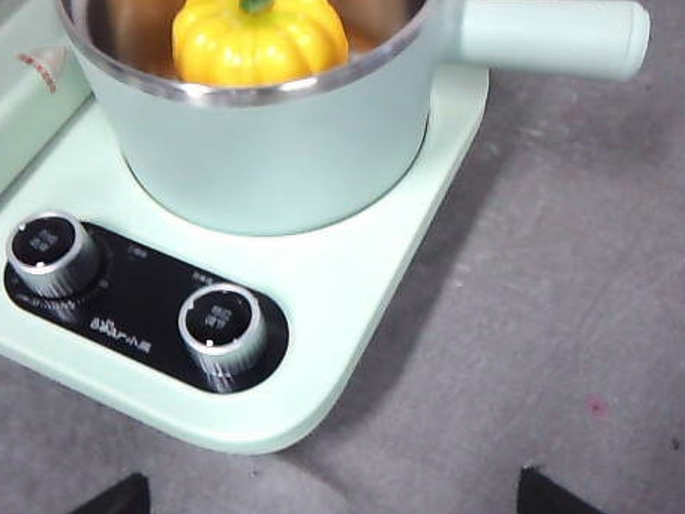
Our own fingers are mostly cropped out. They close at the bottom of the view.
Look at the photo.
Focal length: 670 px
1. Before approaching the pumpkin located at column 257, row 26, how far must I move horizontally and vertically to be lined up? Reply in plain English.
Centering the claw on the pumpkin located at column 257, row 26 means moving it 3.3 centimeters left and 9.0 centimeters up.
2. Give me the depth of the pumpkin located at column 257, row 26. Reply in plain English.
The distance from the camera to the pumpkin located at column 257, row 26 is 30.0 centimeters.
